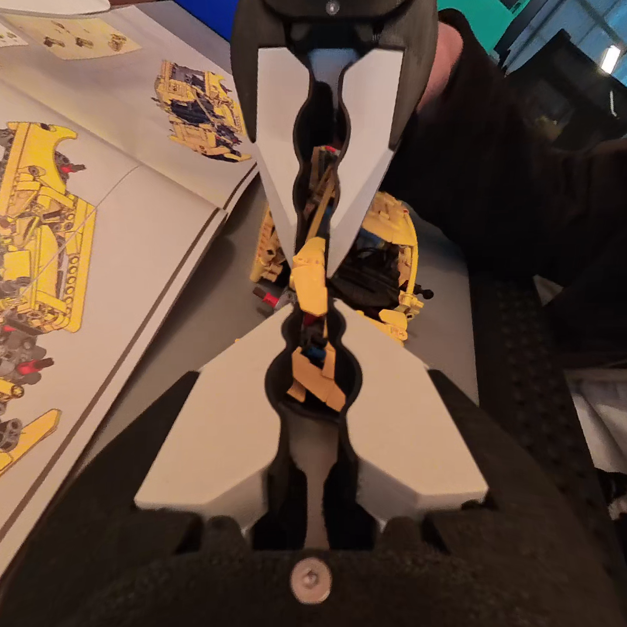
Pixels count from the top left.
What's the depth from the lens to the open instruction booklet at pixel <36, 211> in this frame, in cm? Looks like 16.8 centimeters.
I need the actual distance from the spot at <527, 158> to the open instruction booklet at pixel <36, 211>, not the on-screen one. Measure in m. ~0.379 meters
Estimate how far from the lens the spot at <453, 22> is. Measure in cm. Roughly 25.7 centimeters.
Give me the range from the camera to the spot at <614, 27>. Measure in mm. The spot at <614, 27> sits about 5064 millimeters away.
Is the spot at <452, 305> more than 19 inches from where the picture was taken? no
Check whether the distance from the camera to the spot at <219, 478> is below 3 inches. yes
